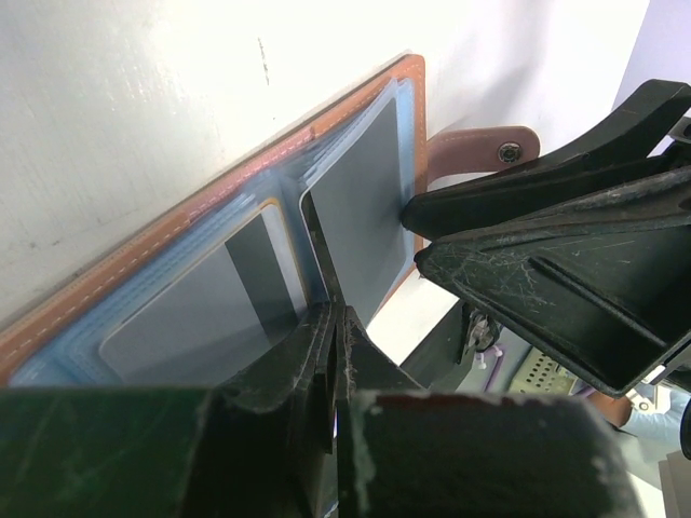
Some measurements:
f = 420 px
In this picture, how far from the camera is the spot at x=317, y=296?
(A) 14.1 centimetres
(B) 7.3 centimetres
(A)
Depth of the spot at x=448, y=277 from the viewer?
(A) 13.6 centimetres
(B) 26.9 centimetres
(A)
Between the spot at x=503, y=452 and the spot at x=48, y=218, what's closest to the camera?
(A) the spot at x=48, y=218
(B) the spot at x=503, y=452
(B)
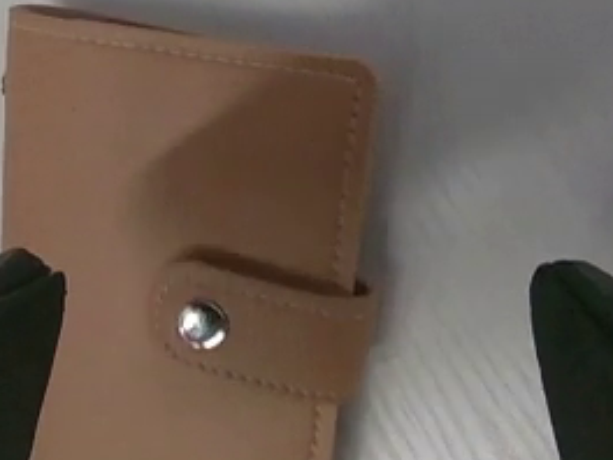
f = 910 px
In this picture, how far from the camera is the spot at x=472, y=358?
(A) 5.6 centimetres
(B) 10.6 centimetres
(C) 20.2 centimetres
(C)
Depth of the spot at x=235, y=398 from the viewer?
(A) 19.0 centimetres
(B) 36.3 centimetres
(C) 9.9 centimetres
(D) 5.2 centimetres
(A)
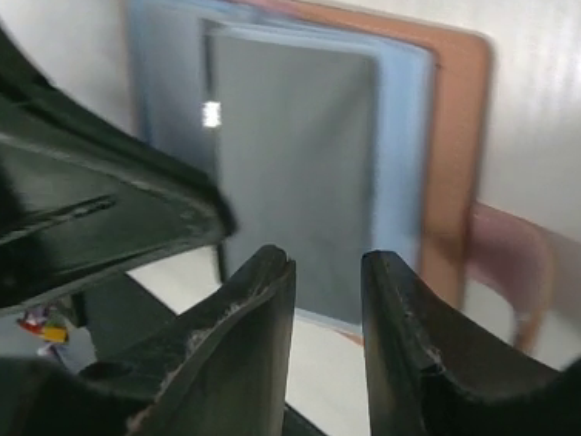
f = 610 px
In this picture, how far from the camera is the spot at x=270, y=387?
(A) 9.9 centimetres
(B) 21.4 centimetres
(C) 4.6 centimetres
(A)
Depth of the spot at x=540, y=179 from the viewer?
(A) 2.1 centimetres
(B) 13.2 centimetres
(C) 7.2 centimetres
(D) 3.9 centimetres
(B)
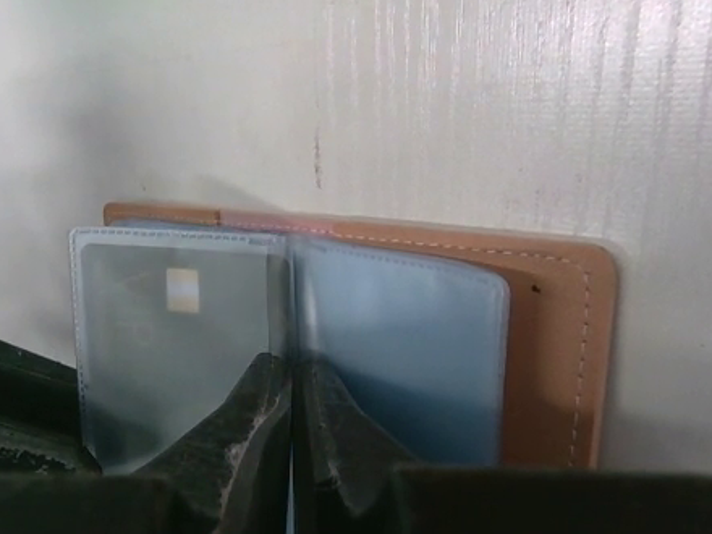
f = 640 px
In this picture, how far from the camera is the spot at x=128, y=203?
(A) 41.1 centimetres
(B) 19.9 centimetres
(B)
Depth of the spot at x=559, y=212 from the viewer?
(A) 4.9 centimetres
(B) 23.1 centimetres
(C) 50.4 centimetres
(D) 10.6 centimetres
(D)
